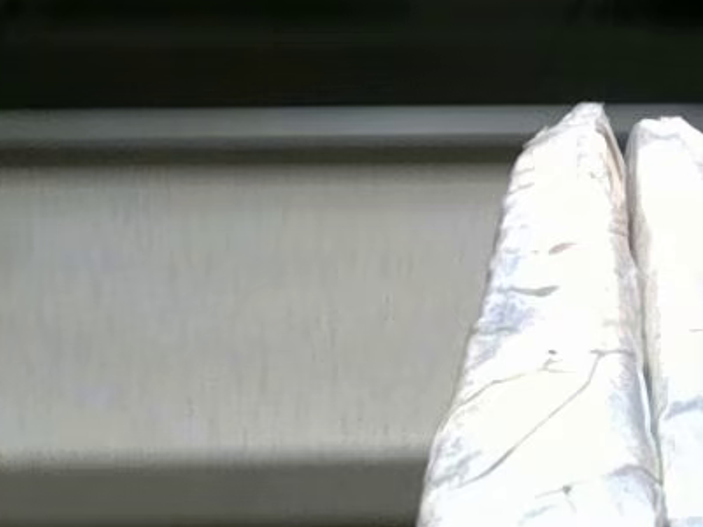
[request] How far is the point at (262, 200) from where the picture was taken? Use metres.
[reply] 0.510
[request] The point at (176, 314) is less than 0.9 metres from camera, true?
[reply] yep
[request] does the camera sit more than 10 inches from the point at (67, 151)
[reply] yep
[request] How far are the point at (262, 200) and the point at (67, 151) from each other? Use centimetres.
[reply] 11.1
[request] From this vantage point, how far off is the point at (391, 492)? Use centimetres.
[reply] 42.5
